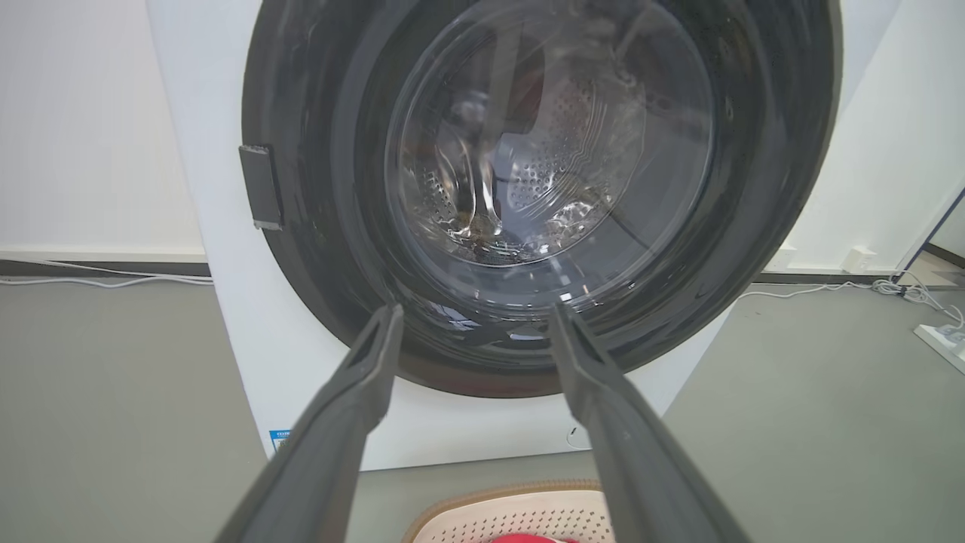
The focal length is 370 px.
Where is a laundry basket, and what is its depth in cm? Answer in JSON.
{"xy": [577, 515], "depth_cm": 39.4}
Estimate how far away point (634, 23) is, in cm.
27.8
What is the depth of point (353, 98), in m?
0.26
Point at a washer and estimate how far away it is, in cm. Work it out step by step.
Position in the image: (517, 157)
Endpoints: (202, 234), (785, 234)
Size in the image = 785 − 202 = 583 px
True size ≈ 52.2 cm
Distance from the camera = focal length × true size / size in the image = 370 × 52.2 / 583 = 33.1 cm
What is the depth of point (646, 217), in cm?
37.8
